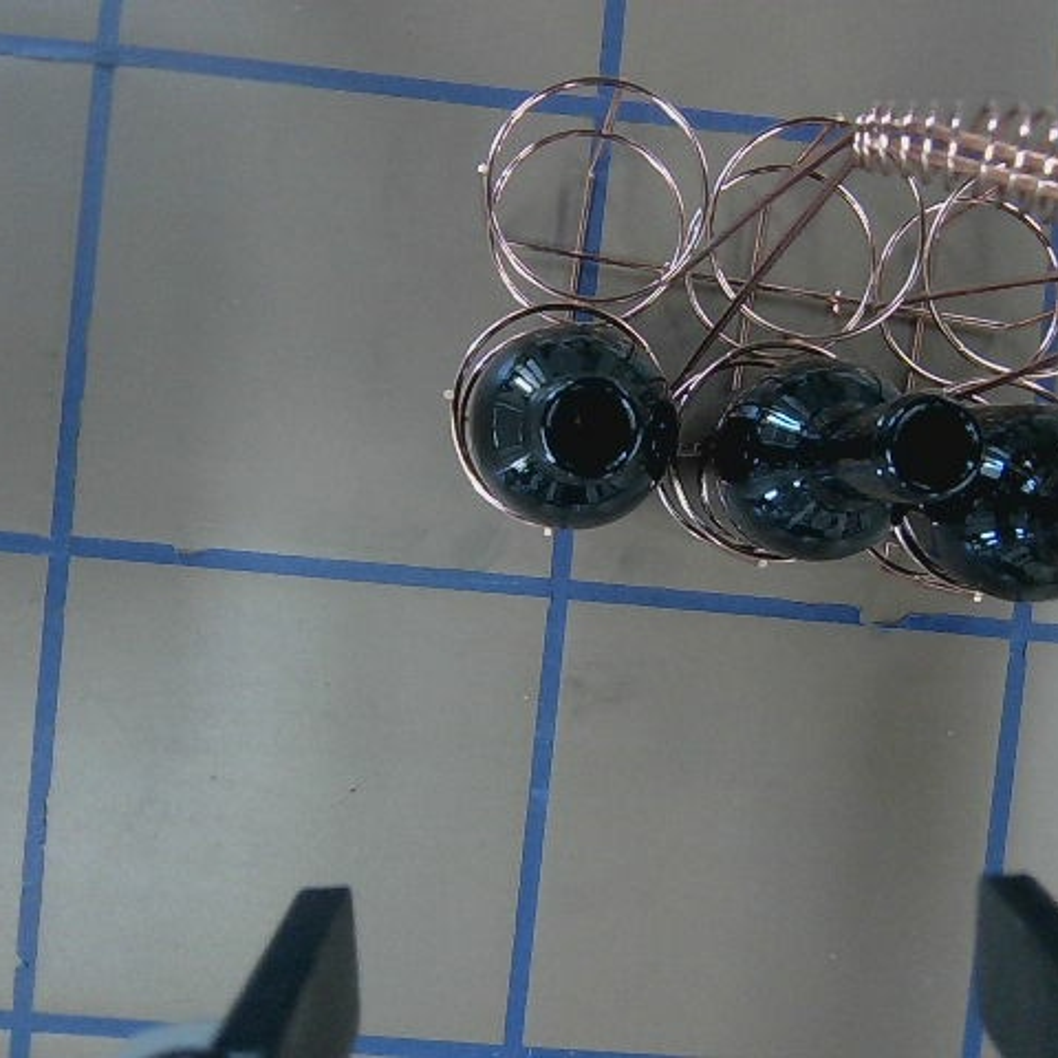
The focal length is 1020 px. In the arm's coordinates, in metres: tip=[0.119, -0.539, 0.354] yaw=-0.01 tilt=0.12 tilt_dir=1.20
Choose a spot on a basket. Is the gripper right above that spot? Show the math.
Basket: pixel (600, 175)
Going straight down, the gripper lands at: (579, 661)
Offset right in the picture ~ 0.015 m
Offset up in the picture ~ 0.241 m
Picture right, in the arm's axes = (cos(yaw), sin(yaw)) = (cos(-0.01), sin(-0.01)) = (1.000, -0.010)
Picture up, in the arm's axes = (-sin(yaw), cos(yaw)) = (0.010, 1.000)
Move = offset right * picture right + offset up * picture up = 0.015 * (1.000, -0.010) + 0.241 * (0.010, 1.000) = (0.017, 0.241) m
New position = tip + move = (0.119, -0.539) + (0.017, 0.241) = (0.136, -0.298) m
Distance to move = sqrt(0.017**2 + 0.241**2) = 0.242 m
Lined up (within 0.02 m)? 0.242 >= 0.02, so no
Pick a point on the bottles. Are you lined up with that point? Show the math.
Bottles: pixel (567, 430)
Going straight down, the gripper lands at: (579, 661)
Offset right in the picture ~ -0.011 m
Offset up in the picture ~ 0.086 m
Picture right, in the arm's axes = (cos(yaw), sin(yaw)) = (cos(-0.01), sin(-0.01)) = (1.000, -0.010)
Picture up, in the arm's axes = (-sin(yaw), cos(yaw)) = (0.010, 1.000)
Move = offset right * picture right + offset up * picture up = -0.011 * (1.000, -0.010) + 0.086 * (0.010, 1.000) = (-0.010, 0.086) m
New position = tip + move = (0.119, -0.539) + (-0.010, 0.086) = (0.109, -0.453) m
Distance to move = sqrt((-0.010)**2 + 0.086**2) = 0.087 m
Lined up (within 0.02 m)? 0.087 >= 0.02, so no
